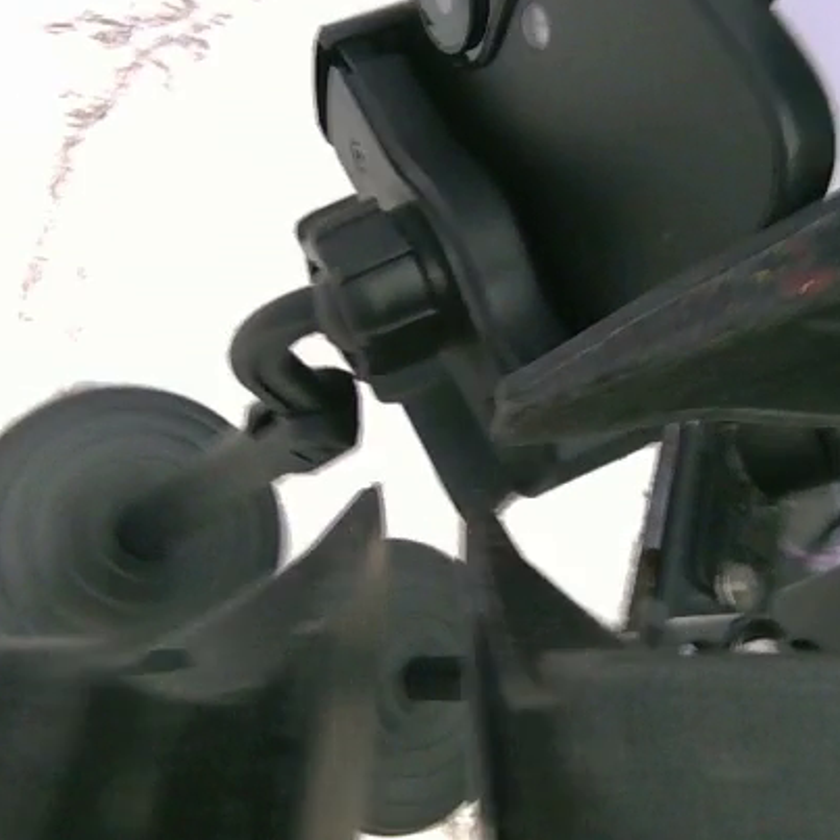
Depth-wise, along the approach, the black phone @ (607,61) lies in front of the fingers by 1 centimetre.
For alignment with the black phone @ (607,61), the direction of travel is right.
